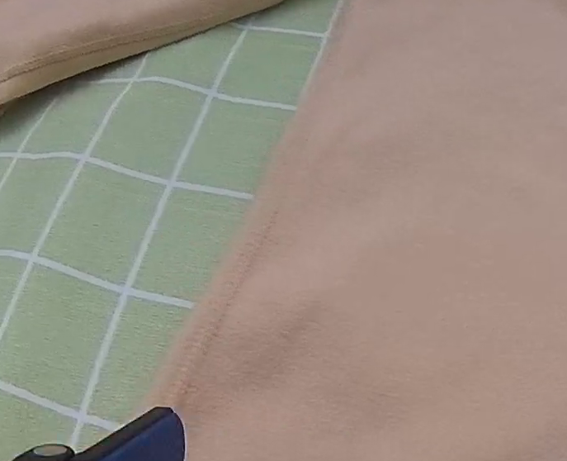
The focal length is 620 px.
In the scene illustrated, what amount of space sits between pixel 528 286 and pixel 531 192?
1.58 inches

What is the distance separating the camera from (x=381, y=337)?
0.189 metres

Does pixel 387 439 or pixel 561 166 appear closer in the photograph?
pixel 387 439

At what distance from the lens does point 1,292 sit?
0.210m

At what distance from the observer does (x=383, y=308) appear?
194 millimetres

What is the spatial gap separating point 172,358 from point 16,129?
0.444ft

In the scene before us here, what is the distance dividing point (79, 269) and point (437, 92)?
0.509ft

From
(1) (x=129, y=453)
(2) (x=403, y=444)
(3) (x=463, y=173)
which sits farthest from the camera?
(3) (x=463, y=173)

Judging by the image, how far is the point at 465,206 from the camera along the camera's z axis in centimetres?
21.3

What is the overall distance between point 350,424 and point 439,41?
17.3 cm

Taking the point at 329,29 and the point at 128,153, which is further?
the point at 329,29

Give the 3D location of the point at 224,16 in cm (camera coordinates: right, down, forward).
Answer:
(-3.0, -9.9, 27.7)

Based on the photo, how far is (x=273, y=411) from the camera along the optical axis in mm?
179

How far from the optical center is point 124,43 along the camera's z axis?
263mm

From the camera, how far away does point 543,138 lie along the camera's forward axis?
0.227 m

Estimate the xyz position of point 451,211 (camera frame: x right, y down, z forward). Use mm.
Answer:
(59, -7, 212)

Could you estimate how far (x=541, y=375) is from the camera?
175mm

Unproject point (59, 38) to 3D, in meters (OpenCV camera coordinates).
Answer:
(-0.101, -0.084, 0.252)

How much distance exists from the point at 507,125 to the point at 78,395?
0.187 metres

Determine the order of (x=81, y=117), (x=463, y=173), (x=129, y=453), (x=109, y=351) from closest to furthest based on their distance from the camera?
(x=129, y=453) → (x=109, y=351) → (x=463, y=173) → (x=81, y=117)

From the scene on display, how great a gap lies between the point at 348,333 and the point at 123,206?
0.096 metres

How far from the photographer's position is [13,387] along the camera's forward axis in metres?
0.190

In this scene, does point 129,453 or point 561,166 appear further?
point 561,166
